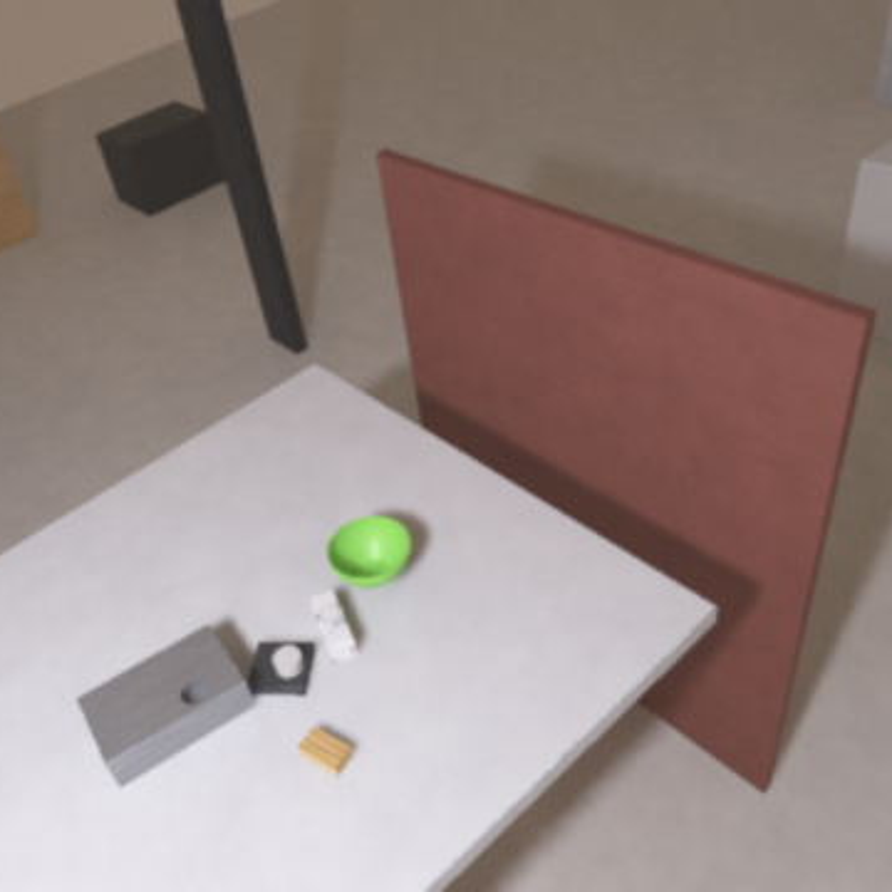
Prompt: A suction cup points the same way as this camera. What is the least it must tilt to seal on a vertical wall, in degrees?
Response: 41

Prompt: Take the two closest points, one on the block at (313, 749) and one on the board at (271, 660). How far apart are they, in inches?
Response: 2.0

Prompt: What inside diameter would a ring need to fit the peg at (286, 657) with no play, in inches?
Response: 1.2

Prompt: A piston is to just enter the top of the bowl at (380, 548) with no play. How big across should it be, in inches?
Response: 3.8

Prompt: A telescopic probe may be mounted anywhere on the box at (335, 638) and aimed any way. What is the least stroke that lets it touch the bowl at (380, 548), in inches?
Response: 0.6

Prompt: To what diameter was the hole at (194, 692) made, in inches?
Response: 1.2

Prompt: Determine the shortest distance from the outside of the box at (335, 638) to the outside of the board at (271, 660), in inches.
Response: 0.5

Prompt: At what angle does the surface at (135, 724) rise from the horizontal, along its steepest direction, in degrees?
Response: 0

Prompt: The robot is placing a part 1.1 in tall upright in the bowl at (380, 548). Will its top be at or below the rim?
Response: Yes.

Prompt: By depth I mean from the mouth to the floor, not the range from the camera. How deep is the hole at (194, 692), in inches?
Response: 0.8

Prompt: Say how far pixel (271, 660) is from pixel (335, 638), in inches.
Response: 3.1

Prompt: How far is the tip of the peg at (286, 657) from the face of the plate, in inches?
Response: 0.6

